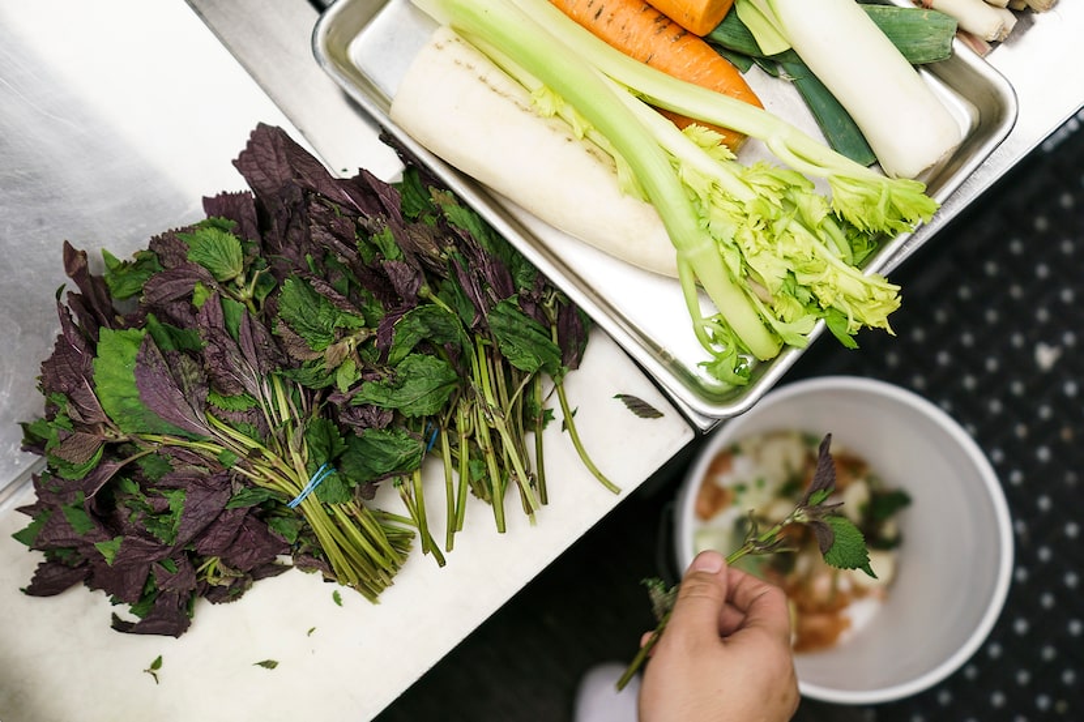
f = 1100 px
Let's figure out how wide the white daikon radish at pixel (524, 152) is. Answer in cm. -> About 6.4 cm
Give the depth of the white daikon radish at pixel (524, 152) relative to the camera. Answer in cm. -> About 77.0 cm
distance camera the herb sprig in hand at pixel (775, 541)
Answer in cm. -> About 82.9 cm
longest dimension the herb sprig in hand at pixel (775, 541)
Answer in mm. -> About 206 mm
